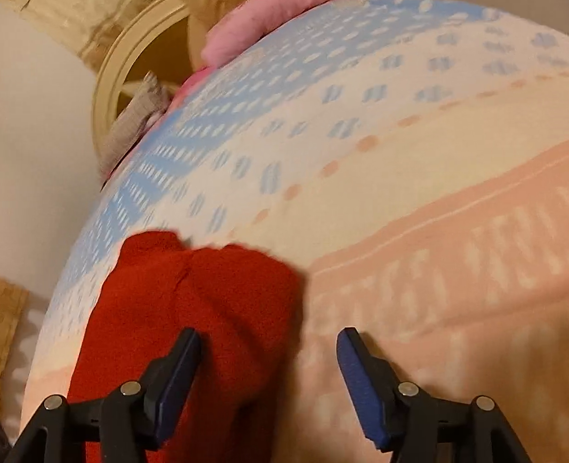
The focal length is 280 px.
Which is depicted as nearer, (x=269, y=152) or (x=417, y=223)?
(x=417, y=223)

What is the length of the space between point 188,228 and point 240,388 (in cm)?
19.4

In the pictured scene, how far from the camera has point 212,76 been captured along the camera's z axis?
0.911m

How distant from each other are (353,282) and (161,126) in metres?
1.053

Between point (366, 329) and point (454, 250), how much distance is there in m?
0.052

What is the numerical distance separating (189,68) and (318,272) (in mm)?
1574

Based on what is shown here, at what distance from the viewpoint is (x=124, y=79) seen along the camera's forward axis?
4.170ft

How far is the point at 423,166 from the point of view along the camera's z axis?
5.51 inches

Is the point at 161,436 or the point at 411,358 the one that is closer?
the point at 161,436

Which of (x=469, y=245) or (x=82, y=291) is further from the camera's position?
(x=82, y=291)

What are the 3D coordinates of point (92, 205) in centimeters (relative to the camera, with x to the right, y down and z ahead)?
(-158.8, -26.1, 194.0)

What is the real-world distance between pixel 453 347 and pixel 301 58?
450mm

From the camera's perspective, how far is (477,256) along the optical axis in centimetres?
9.8

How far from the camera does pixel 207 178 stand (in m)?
0.311

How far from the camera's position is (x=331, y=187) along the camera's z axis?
0.579ft

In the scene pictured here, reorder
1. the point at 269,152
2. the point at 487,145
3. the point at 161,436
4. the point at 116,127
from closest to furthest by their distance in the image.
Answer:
the point at 161,436 < the point at 487,145 < the point at 269,152 < the point at 116,127

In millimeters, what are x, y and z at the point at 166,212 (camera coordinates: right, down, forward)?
(-151, -26, 337)

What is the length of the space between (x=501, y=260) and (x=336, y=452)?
0.338 ft

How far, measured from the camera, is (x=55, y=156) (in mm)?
1557

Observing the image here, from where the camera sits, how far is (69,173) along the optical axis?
1.689m

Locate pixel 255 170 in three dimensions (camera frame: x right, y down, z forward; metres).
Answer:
(-0.025, -0.055, 0.249)

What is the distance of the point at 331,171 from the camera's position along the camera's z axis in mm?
185

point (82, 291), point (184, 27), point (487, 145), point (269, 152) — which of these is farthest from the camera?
point (184, 27)
